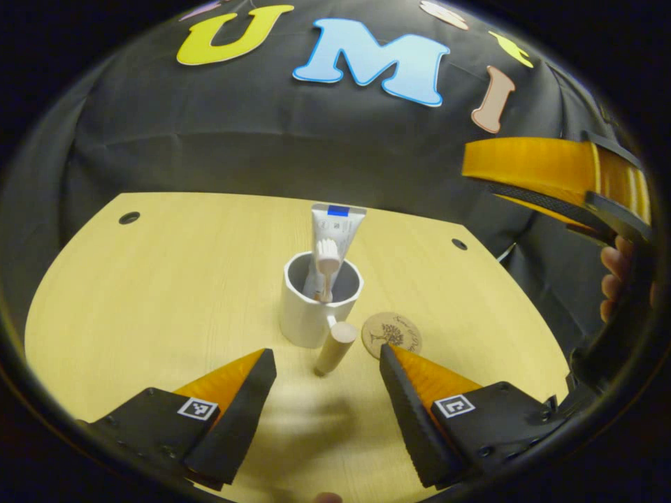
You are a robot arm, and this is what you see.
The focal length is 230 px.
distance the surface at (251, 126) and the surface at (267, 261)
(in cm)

My estimate is 42.2 cm.

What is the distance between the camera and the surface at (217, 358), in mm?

Close to 207 mm.

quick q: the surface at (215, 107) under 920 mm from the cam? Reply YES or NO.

YES

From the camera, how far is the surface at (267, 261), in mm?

375 mm from the camera.

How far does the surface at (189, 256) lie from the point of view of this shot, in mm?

Depth: 331 mm.

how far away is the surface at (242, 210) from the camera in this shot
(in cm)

Estimated at 50.5 cm.

